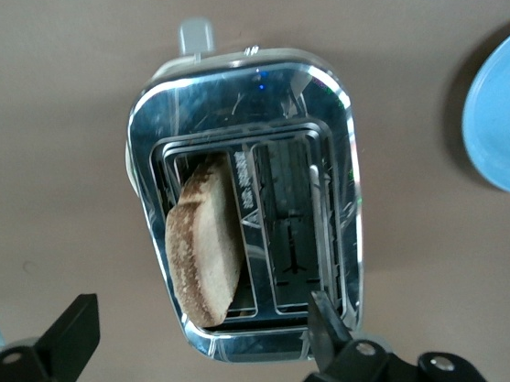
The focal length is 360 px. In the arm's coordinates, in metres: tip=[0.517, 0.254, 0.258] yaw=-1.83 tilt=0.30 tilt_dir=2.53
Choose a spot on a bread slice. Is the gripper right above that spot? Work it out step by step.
Bread slice: at (203, 234)
Where the gripper would land: (227, 203)
Error right in the picture: about -0.012 m
Error up in the picture: about -0.004 m
Picture right, in the arm's axes = (cos(yaw), sin(yaw)) = (cos(-1.83), sin(-1.83)) = (-0.256, -0.967)
Picture up, in the arm's axes = (-sin(yaw), cos(yaw)) = (0.967, -0.256)
Move = error right * picture right + error up * picture up = -0.012 * (-0.256, -0.967) + (-0.004) * (0.967, -0.256) = (-0.001, 0.013) m
Goal = tip + move = (0.517, 0.254) + (-0.001, 0.013) = (0.516, 0.267) m
Distance to move = sqrt((-0.001)^2 + 0.013^2) = 0.013 m
Lined up (within 0.02 m)? 0.013 < 0.02, so yes
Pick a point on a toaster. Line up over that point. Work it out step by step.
Toaster: at (271, 109)
Where the gripper would land: (227, 203)
Error right in the picture: about 0.029 m
Error up in the picture: about 0.071 m
Picture right, in the arm's axes = (cos(yaw), sin(yaw)) = (cos(-1.83), sin(-1.83)) = (-0.256, -0.967)
Picture up, in the arm's axes = (-sin(yaw), cos(yaw)) = (0.967, -0.256)
Move = error right * picture right + error up * picture up = 0.029 * (-0.256, -0.967) + 0.071 * (0.967, -0.256) = (0.061, -0.046) m
Goal = tip + move = (0.517, 0.254) + (0.061, -0.046) = (0.578, 0.208) m
Distance to move = sqrt(0.061^2 + (-0.046)^2) = 0.076 m
Lined up already (within 0.02 m)? 0.076 >= 0.02, so no
